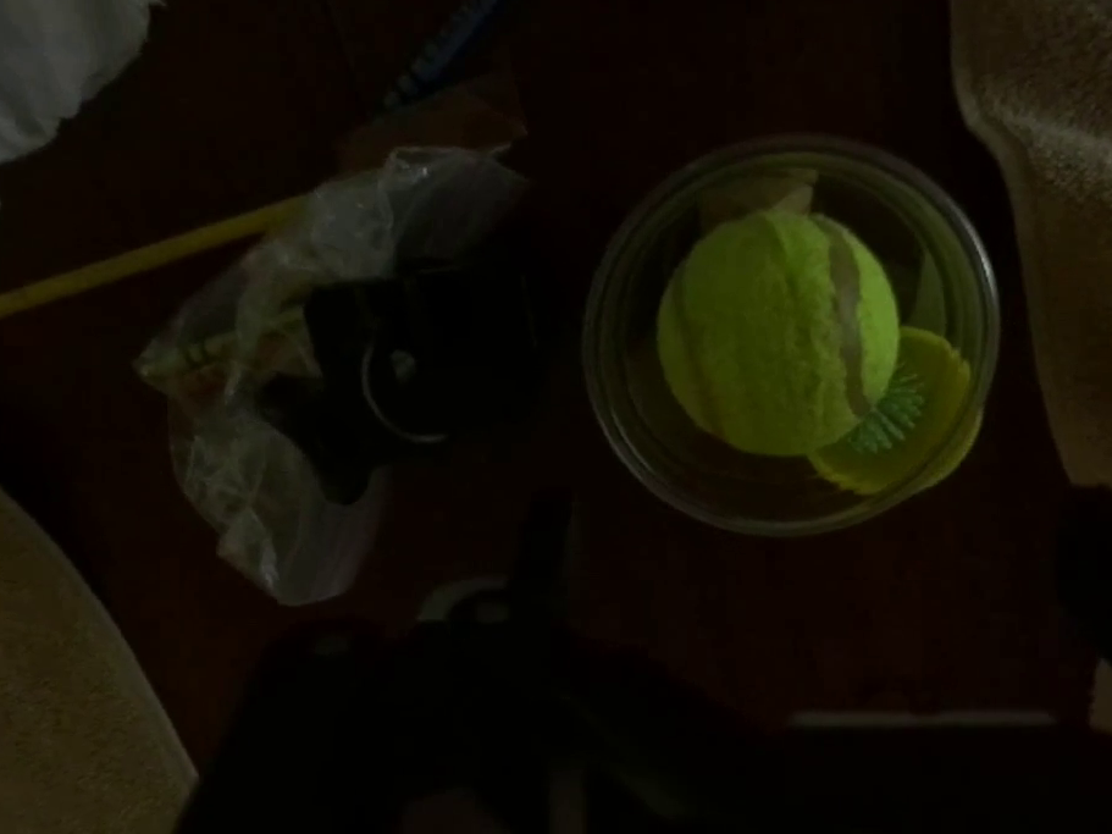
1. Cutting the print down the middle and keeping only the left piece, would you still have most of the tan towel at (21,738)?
yes
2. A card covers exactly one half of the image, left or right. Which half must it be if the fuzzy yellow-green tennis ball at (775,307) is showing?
left
